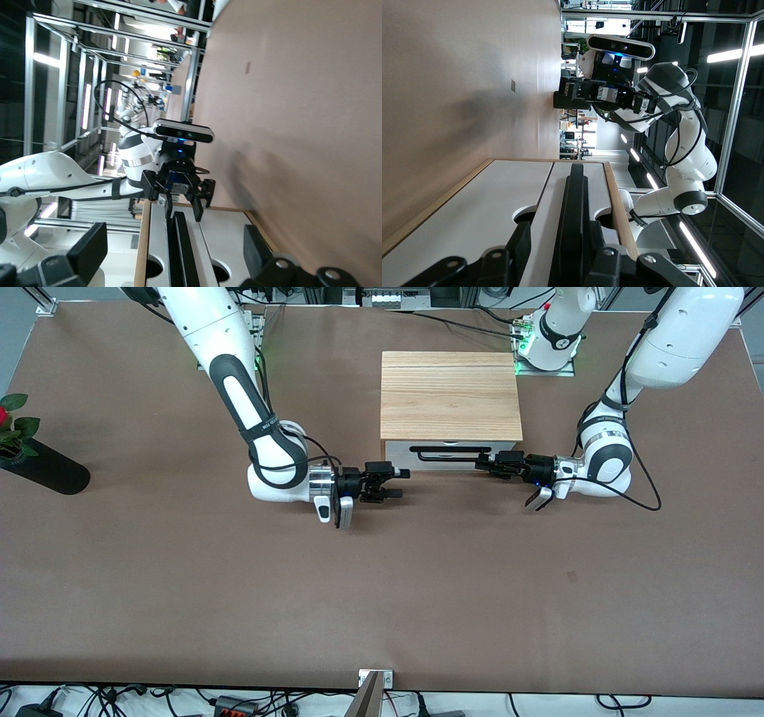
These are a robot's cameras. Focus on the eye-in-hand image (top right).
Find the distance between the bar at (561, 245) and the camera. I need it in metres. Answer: 0.16 metres
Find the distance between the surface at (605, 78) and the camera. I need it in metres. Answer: 0.45 metres
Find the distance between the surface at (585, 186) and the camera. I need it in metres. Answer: 0.29 metres
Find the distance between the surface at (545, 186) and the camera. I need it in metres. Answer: 0.30 metres
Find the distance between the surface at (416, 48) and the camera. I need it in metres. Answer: 0.22 metres
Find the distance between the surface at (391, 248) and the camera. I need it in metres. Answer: 0.19 metres
